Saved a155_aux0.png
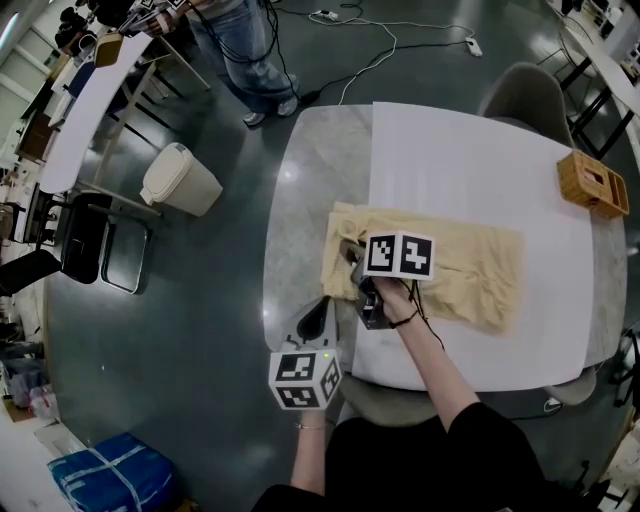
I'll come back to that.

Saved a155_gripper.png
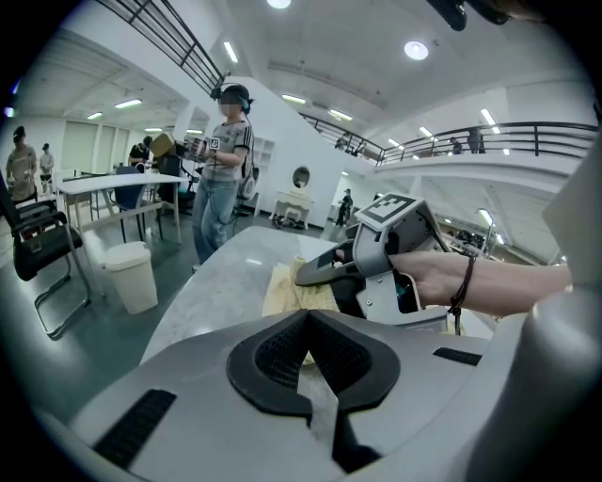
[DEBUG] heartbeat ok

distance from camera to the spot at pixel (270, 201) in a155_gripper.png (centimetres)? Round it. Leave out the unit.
369
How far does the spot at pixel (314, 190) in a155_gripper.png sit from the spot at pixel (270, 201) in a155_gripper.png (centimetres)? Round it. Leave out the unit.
125
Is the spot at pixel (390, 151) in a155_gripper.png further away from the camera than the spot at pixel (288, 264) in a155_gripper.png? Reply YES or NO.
YES.
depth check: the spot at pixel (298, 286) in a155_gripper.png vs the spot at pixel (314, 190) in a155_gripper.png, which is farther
spot at pixel (314, 190) in a155_gripper.png
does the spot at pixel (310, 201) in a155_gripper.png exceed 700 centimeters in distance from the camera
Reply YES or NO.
NO.
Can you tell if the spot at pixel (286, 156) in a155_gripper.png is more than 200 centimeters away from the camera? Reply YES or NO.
YES.
